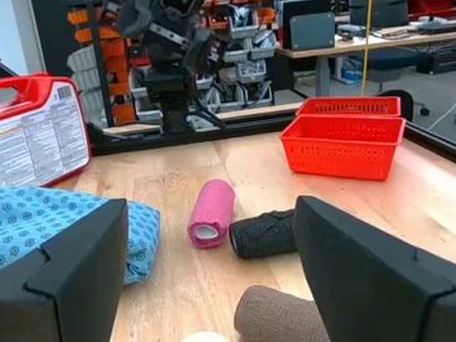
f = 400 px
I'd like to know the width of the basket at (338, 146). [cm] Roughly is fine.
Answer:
14 centimeters
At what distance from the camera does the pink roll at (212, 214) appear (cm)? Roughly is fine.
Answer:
43 centimeters
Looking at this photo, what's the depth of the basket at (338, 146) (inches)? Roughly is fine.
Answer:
21 inches
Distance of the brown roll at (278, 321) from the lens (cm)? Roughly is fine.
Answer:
29 centimeters
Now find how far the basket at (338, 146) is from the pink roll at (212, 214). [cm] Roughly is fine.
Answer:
21 centimeters
